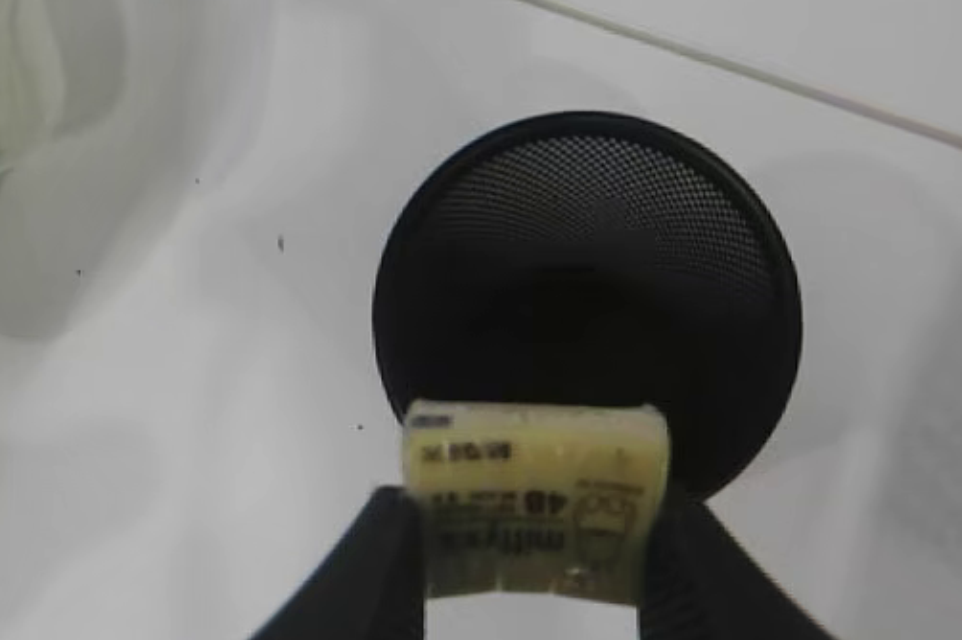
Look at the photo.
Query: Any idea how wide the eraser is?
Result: 29 mm.
